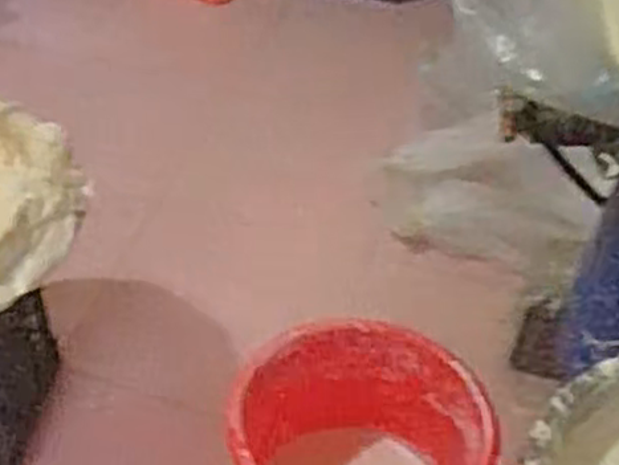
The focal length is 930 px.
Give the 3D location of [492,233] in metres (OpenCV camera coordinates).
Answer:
(0.363, 0.002, 1.926)

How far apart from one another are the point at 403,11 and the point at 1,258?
170.7 cm

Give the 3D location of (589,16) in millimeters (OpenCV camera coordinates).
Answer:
(374, -293, 1311)

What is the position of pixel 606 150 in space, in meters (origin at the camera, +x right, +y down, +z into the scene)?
(0.325, -0.091, 1.076)

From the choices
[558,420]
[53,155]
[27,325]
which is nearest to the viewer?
[558,420]

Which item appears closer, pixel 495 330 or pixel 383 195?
pixel 495 330

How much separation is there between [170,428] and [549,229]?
2.900 ft

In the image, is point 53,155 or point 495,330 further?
point 495,330

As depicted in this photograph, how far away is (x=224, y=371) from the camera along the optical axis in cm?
192.8

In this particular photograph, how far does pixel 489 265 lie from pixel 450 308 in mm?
127

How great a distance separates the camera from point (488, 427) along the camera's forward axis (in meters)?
1.428

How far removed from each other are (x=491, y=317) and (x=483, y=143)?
345mm

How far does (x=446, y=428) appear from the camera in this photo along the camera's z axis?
146.0 centimetres

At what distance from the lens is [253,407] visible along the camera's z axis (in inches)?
60.08

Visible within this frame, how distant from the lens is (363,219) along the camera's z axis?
2.283 meters

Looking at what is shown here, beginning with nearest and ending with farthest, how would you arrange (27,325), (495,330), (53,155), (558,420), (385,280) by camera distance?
(558,420) → (53,155) → (27,325) → (495,330) → (385,280)

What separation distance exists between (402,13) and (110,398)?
1.383 metres

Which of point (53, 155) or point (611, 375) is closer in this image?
point (611, 375)

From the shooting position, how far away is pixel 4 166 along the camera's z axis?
1395 millimetres

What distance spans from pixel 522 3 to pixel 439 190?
2.341ft

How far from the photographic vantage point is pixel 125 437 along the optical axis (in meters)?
2.013

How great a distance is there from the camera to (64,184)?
55.19 inches

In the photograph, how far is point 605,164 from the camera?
1058mm
